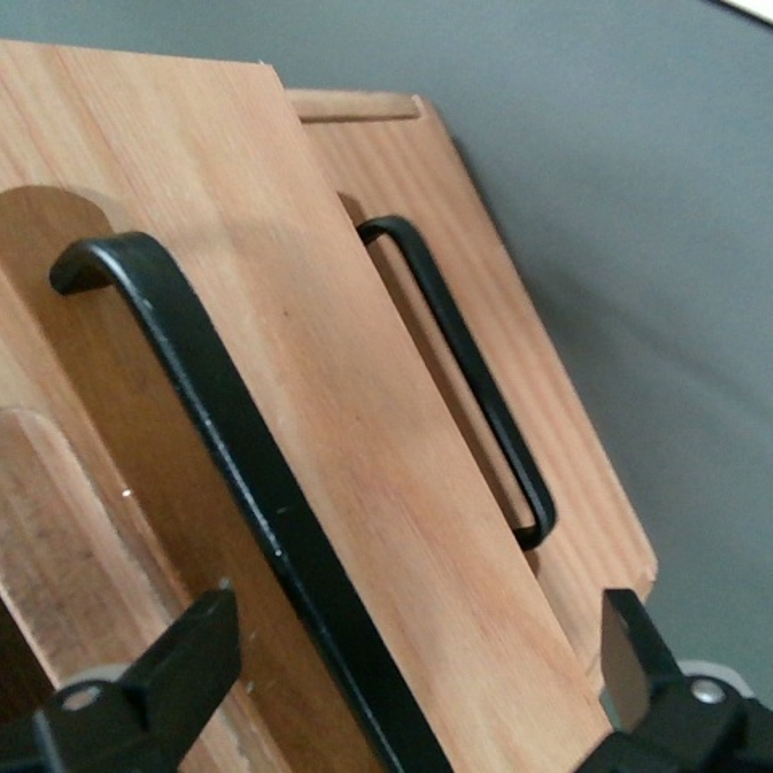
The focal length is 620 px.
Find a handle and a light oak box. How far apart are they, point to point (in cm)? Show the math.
Handle: at (131, 261), depth ~ 13.1 cm
Light oak box: at (60, 145), depth ~ 15.8 cm
Offset in the image plane ~ 4.8 cm
Depth offset = 15.8 - 13.1 = 2.7 cm
Distance = sqrt(offset in the image plane**2 + depth offset**2) = sqrt(4.8**2 + 2.7**2) = 5.5 cm
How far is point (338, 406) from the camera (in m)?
0.197
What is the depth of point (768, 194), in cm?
29.6
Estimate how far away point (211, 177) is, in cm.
18.7
